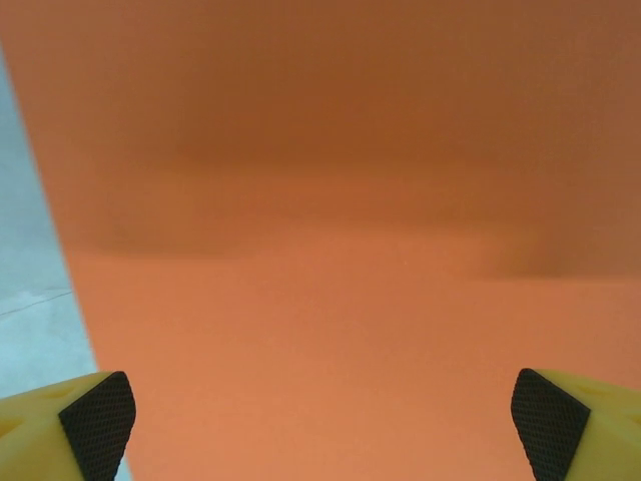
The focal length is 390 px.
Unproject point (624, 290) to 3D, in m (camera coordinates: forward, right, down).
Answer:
(0.115, 0.091, 0.014)

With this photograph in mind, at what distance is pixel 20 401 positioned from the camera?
0.243 feet

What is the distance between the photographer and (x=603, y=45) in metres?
0.092

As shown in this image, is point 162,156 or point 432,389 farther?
point 432,389

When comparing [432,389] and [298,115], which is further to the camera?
[432,389]

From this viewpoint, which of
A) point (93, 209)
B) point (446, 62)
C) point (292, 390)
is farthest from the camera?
point (292, 390)

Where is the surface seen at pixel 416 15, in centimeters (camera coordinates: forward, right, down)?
(9.3, 2.4, -5.4)

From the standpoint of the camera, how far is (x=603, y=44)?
3.64 inches

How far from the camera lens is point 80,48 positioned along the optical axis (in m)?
0.101

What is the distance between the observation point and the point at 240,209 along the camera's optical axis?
0.376ft

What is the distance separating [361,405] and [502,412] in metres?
0.049

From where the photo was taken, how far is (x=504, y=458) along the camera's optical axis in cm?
14.3

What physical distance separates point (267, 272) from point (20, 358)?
10.1cm

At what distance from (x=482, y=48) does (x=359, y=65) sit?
30 millimetres

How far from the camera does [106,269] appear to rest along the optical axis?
0.411 ft

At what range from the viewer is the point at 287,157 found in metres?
0.108

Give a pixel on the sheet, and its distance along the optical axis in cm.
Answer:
(331,201), 11.2 cm

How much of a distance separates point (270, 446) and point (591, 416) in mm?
115
